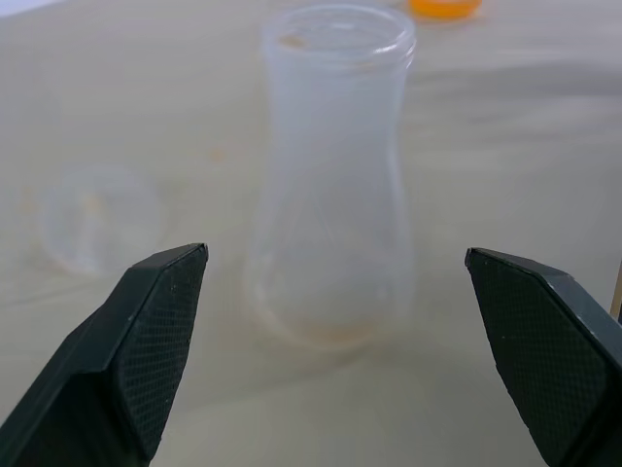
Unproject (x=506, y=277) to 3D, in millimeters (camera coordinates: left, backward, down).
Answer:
(-42, -83, 9)

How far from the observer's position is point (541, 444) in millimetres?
70

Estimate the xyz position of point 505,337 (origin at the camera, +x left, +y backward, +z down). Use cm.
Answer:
(-4.2, -8.3, 2.2)

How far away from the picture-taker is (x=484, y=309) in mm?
94

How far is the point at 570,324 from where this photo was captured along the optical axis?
0.06 m

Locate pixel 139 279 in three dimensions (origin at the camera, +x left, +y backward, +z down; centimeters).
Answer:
(3.2, -7.0, 0.8)

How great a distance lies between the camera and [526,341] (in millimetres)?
75

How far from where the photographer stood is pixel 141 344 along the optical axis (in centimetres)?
6.3

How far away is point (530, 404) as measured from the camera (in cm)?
7.3

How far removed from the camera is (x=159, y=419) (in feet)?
0.23

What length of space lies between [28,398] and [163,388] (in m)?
0.02

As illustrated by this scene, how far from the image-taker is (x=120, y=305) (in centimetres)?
6.5

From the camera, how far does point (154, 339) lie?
67 millimetres

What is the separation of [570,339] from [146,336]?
0.07 meters

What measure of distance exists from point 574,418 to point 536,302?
20 mm
